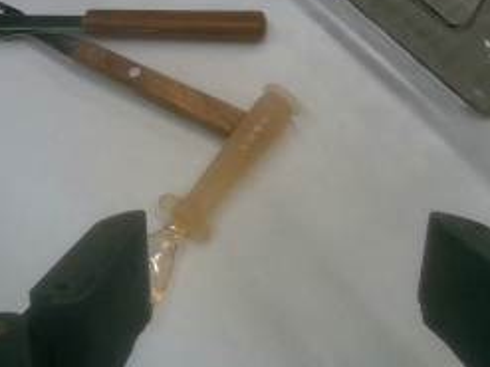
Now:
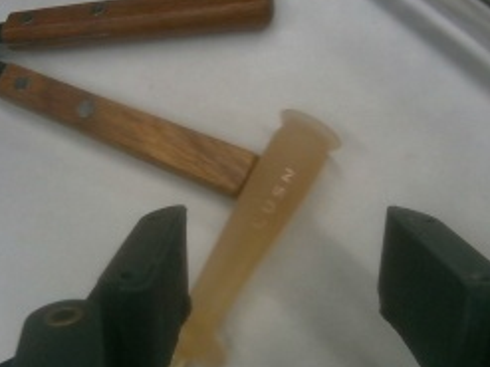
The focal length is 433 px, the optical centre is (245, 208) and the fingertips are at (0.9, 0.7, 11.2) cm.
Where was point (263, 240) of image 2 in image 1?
[244, 159]
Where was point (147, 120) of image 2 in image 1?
[176, 84]
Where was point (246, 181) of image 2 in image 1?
[236, 127]
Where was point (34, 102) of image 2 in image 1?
[100, 64]
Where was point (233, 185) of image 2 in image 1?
[228, 127]
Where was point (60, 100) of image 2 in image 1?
[118, 65]
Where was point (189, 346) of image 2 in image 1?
[187, 216]
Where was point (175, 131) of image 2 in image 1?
[194, 93]
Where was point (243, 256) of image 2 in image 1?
[229, 167]
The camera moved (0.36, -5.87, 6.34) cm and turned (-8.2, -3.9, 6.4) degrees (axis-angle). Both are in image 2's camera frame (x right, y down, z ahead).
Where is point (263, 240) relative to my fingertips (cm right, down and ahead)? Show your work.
Same point in image 1: (244, 159)
Lens distortion: small
With the camera's turn undone = (244, 159) rotated by (8.2, 3.9, -6.4) degrees = (265, 93)
Shift in y = 93 - 240 = -147 px
Pixels from centre = 93 - 208 = -115 px
Depth = (focal length * move down - pixels from centre * move ahead) / shift = (433 * (-5.87) - (-115) * 6.34) / (-147) = (-2541.71 - (-729.1)) / (-147) = -1812.61 / (-147) = 12.3 cm
Right of the camera = (x - centre x) * depth / focal length = (263 - 245) * 12.3 / 433 = 0.5 cm
Down from the camera = (y - centre y) * depth / focal length = (240 - 208) * 12.3 / 433 = 0.9 cm
From the fingertips = (right, down, depth) - fingertips = (0.5, 0.9, 12.3) - (0.9, 0.7, 11.2) = (-0.4, 0.2, 1.1) cm
Between the fingers? maybe
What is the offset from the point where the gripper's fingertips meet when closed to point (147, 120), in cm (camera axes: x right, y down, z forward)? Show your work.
Same point in image 1: (176, 84)
Lens distortion: small
With the camera's turn undone = (176, 84) rotated by (8.2, 3.9, -6.4) degrees = (186, 23)
Shift in y = 23 - 120 = -97 px
Pixels from centre = 23 - 208 = -185 px
Depth = (focal length * move down - pixels from centre * move ahead) / shift = (433 * (-5.87) - (-185) * 6.34) / (-97) = (-2541.71 - (-1172.9)) / (-97) = -1368.81 / (-97) = 14.1 cm
Right of the camera = (x - centre x) * depth / focal length = (147 - 245) * 14.1 / 433 = -3.2 cm
Down from the camera = (y - centre y) * depth / focal length = (120 - 208) * 14.1 / 433 = -2.9 cm
From the fingertips = (right, down, depth) - fingertips = (-3.2, -2.9, 14.1) - (0.9, 0.7, 11.2) = (-4.1, -3.6, 2.9) cm
Between the fingers? no
